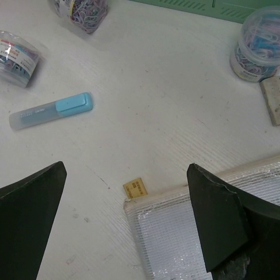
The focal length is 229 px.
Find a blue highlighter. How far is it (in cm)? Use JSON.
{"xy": [53, 110], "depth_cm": 29.7}
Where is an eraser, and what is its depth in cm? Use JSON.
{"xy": [278, 99], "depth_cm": 25.2}
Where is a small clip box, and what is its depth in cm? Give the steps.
Position in the image: (8, 51)
Endpoints: (2, 77), (20, 37)
Apparent span = √((20 - 2)² + (77 - 37)²) = 44 px
Real span ≈ 5.7 cm
Depth = focal length × real span / apparent span = 229 × 5.7 / 44 = 29.7 cm
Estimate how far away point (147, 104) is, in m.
0.29
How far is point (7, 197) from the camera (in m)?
0.09
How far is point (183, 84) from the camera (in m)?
0.28
